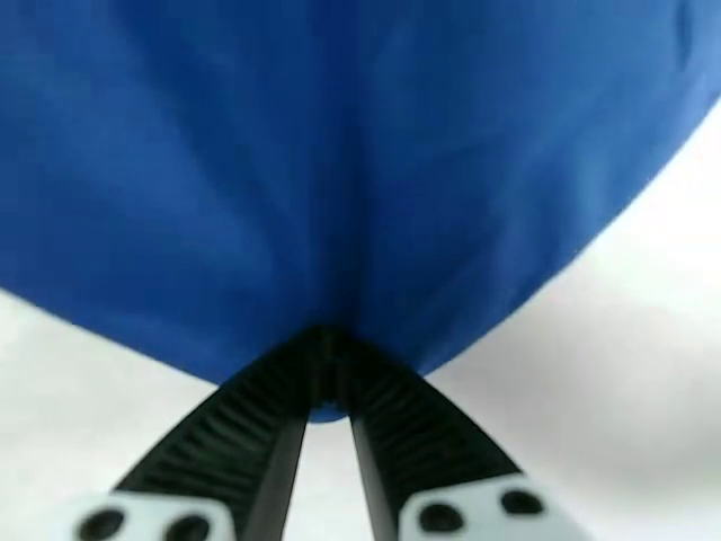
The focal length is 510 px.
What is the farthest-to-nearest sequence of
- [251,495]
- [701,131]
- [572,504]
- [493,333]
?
[572,504]
[493,333]
[701,131]
[251,495]

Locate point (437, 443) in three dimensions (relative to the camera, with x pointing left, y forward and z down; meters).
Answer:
(-0.014, 0.091, 0.031)

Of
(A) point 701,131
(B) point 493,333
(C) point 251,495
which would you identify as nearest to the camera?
(C) point 251,495

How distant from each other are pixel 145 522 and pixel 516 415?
0.105 m

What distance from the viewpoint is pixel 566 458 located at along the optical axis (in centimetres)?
15.1

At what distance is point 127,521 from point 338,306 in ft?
0.227

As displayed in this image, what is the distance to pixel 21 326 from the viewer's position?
0.438 feet

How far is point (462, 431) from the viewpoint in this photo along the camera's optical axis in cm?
9.4

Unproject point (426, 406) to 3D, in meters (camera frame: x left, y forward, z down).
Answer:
(-0.013, 0.101, 0.027)

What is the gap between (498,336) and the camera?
0.134 metres

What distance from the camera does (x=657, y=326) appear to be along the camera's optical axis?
13.2cm

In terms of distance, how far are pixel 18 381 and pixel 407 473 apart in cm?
11.6

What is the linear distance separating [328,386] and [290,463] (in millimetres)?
25

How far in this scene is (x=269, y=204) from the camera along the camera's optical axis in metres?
0.120

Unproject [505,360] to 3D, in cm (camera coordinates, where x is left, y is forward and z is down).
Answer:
(-3.9, 13.7, 2.4)

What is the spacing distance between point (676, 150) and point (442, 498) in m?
0.092

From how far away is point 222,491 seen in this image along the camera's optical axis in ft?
0.265

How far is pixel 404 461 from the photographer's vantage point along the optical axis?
0.288 ft

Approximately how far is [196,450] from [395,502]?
1.39 inches

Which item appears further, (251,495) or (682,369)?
(682,369)

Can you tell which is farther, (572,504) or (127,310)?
(572,504)

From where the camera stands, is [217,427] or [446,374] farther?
[446,374]

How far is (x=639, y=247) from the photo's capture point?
12.3 cm
